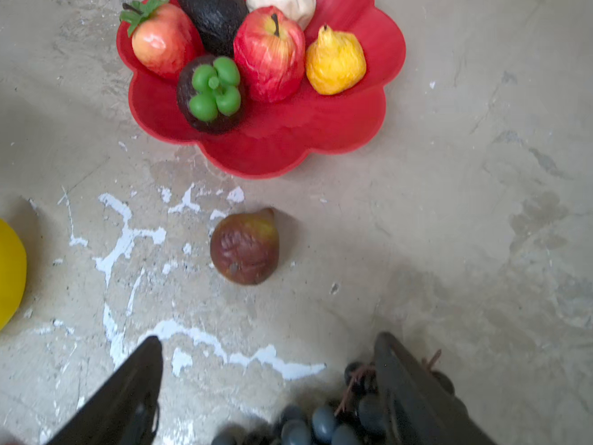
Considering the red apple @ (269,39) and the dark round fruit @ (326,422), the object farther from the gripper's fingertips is the red apple.
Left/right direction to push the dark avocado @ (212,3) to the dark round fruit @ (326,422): right.
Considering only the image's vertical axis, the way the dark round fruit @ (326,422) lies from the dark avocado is down.
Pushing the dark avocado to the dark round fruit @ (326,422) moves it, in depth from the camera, closer
